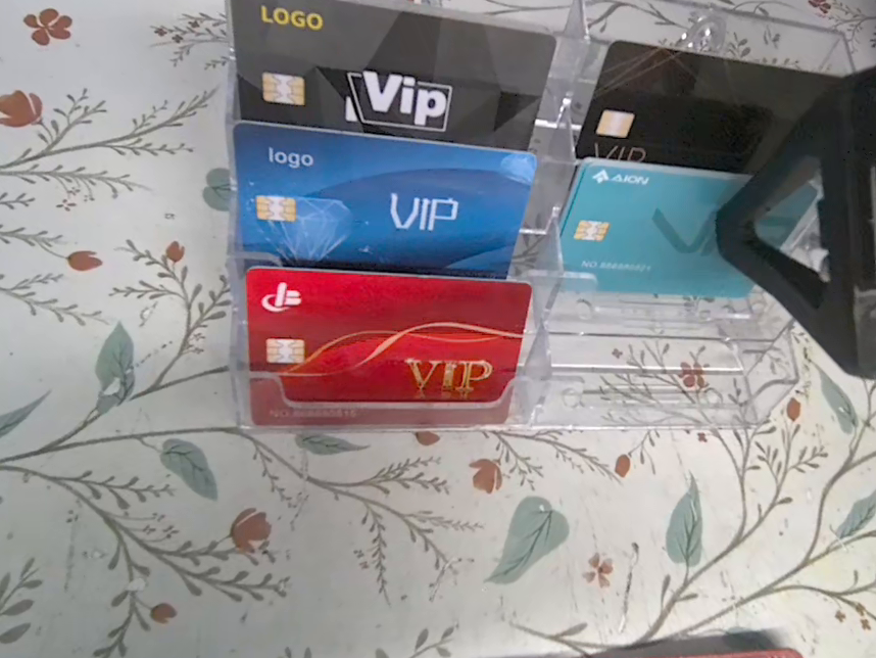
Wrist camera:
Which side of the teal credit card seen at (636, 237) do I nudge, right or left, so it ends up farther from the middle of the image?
left
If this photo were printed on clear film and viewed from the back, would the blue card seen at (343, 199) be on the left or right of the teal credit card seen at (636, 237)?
right
